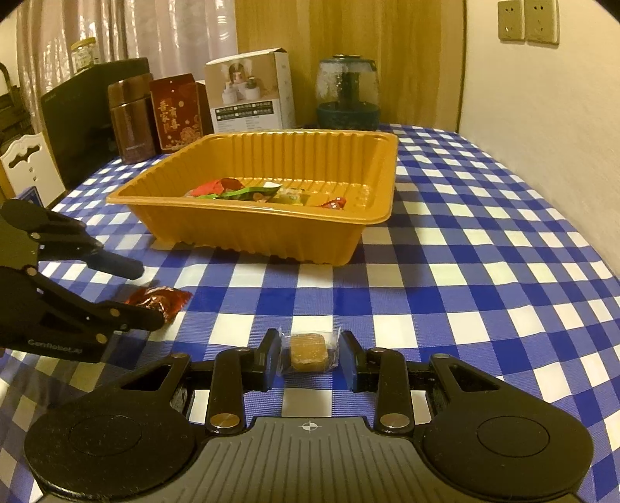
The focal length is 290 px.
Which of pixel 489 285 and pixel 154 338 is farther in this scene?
pixel 489 285

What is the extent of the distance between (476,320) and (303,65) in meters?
0.593

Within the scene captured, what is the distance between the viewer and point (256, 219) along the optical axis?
0.215m

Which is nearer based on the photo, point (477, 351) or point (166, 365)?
point (166, 365)

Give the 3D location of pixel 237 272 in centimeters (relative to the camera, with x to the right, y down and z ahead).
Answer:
(-6.1, 0.3, 24.1)

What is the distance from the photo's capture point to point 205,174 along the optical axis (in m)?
0.374

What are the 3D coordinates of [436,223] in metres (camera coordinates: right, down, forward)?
(0.135, -0.048, 0.286)

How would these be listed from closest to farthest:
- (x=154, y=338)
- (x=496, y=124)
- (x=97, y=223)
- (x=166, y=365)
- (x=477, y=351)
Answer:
(x=166, y=365)
(x=477, y=351)
(x=154, y=338)
(x=97, y=223)
(x=496, y=124)

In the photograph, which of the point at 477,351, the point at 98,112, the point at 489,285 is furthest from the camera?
the point at 98,112

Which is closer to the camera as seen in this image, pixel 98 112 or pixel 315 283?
pixel 315 283

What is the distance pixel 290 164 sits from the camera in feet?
1.214

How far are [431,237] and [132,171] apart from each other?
21.77 inches

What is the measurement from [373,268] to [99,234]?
1.135ft

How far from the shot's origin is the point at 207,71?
1.340 ft

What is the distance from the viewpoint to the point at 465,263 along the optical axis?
233mm

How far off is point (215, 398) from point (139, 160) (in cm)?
64.1

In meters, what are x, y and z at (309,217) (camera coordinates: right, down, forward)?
(0.000, -0.032, 0.184)

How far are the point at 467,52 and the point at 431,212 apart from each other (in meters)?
0.514

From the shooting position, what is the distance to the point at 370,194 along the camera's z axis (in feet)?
1.074

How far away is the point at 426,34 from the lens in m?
0.446

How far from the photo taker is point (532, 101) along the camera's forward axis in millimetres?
308

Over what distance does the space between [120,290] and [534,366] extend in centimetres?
34.7

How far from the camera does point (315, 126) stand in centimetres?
58.8
